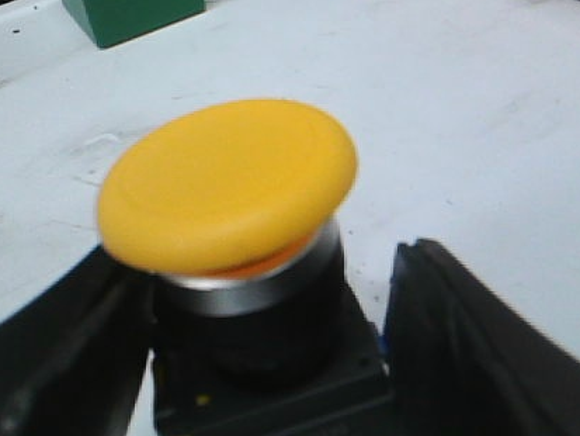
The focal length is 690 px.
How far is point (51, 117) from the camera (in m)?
0.247
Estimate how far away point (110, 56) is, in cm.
27.6
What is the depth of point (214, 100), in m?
0.248
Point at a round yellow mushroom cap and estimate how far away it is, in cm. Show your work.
Position in the image: (235, 180)
Endpoints: (98, 218), (354, 154)
Size in pixels = √((354 − 98)² + (218 − 154)²) = 264 px
Physical size ≈ 3.9 cm
Depth = focal length × physical size / size in pixels = 690 × 3.9 / 264 = 10.2 cm
